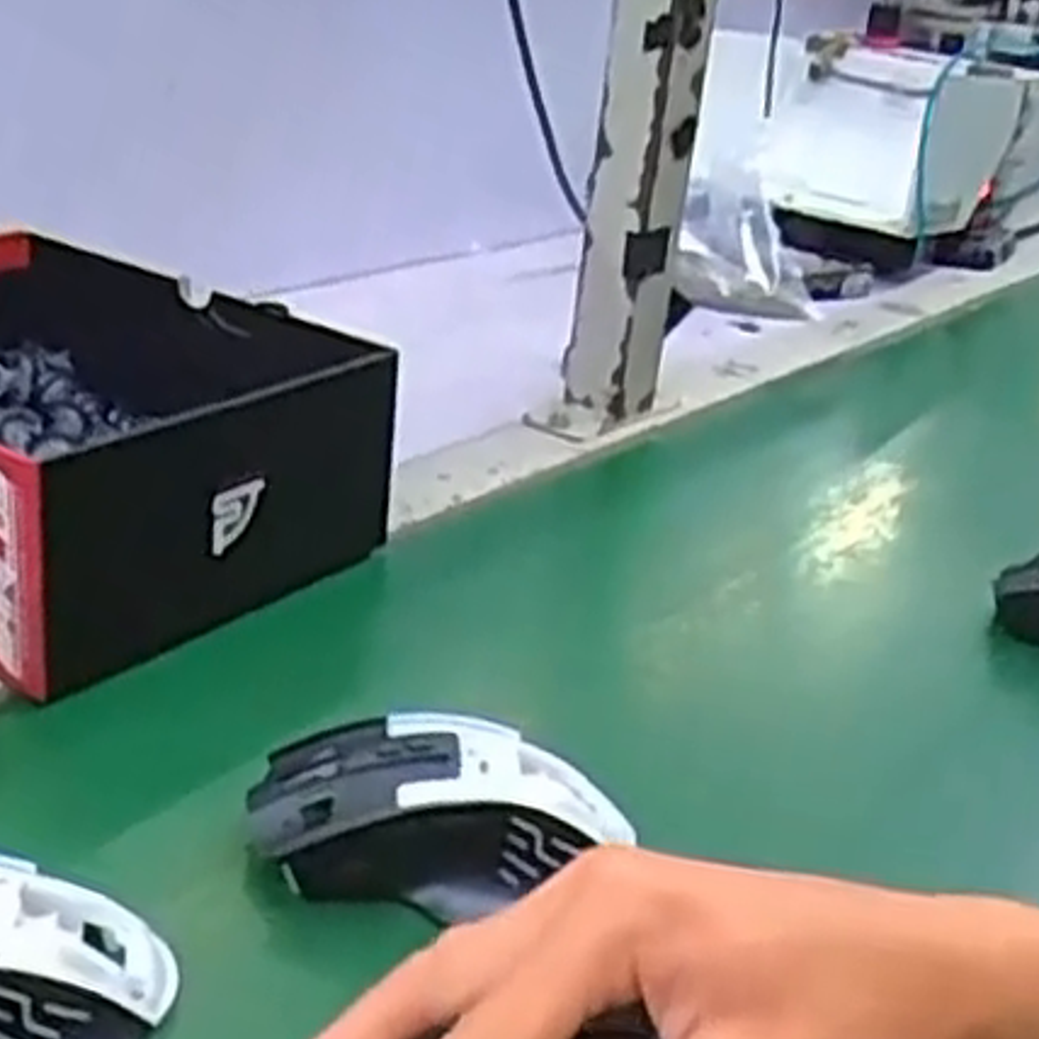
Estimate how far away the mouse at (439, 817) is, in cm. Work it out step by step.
Opposite edges: (264, 772), (634, 843)
Physical span ≈ 11.3 cm
Span in pixels = sqrt((634 - 264)^2 + (843 - 772)^2) = 377 px
Focal length ≈ 1530 px
Depth = focal length * physical span / span in pixels = 1530 * 11.3 / 377 = 45.9 cm
